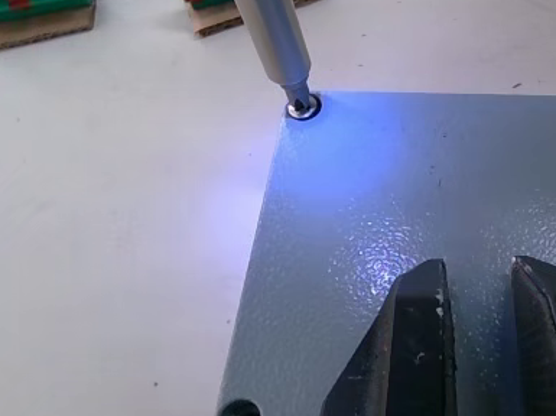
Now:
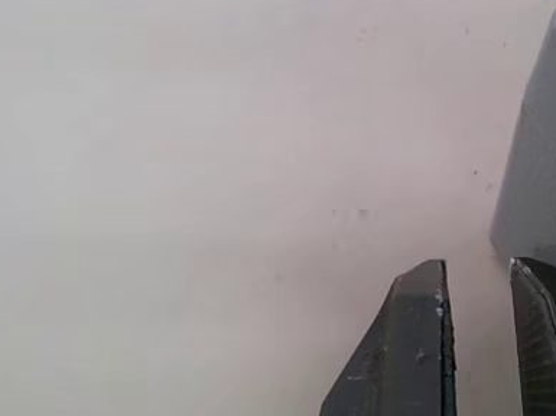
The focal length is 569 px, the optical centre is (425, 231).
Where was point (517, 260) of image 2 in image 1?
on the gripper
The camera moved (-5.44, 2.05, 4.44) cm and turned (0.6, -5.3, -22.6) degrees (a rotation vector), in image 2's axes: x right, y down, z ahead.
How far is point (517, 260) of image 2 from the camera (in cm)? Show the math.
In image 1: it moves with the camera, so can't triangulate
Estimated depth ≈ 9.3 cm
